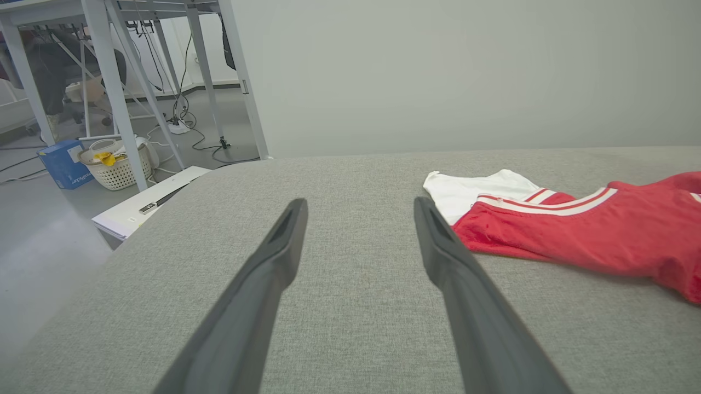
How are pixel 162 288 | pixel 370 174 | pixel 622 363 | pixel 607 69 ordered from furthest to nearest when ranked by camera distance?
pixel 607 69 → pixel 370 174 → pixel 162 288 → pixel 622 363

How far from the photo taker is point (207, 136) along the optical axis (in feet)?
5.062

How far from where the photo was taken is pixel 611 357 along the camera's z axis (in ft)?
0.539

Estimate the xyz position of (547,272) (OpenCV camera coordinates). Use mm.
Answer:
(166, 70, 219)

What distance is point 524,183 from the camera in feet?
1.053

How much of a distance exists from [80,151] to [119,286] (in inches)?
51.89

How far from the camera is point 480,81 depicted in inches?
22.20

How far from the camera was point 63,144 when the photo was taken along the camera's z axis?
108.1 centimetres

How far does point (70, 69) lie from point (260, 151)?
6.017 feet

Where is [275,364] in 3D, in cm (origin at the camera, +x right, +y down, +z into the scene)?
(-5.0, 12.0, 17.9)

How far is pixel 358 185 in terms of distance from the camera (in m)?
0.354

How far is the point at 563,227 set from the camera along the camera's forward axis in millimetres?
232

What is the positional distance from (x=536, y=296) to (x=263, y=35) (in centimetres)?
64.5

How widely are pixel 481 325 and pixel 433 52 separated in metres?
0.595

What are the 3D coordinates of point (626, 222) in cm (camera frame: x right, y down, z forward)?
(25.0, 3.1, 23.0)

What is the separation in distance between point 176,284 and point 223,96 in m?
2.570

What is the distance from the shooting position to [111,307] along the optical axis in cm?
22.7

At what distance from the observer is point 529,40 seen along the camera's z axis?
20.08 inches

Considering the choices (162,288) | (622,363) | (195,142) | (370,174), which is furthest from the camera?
(195,142)

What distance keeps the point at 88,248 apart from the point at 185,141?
2.751 feet

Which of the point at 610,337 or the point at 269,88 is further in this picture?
the point at 269,88

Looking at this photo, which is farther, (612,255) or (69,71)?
(69,71)

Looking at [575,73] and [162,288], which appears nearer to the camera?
[162,288]
